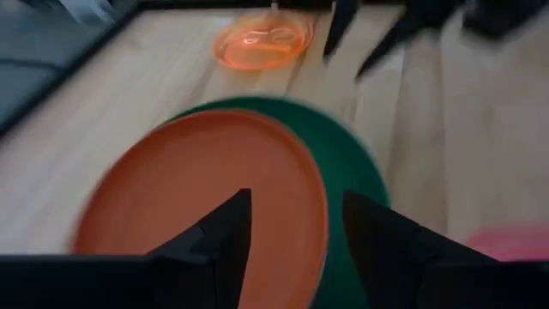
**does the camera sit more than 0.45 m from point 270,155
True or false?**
False

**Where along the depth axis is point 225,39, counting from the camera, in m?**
0.453 m

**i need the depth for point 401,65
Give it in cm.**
34.3 cm

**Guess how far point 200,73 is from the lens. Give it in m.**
0.409 m

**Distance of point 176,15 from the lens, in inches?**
21.3 in

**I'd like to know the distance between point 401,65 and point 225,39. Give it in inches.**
10.8 in

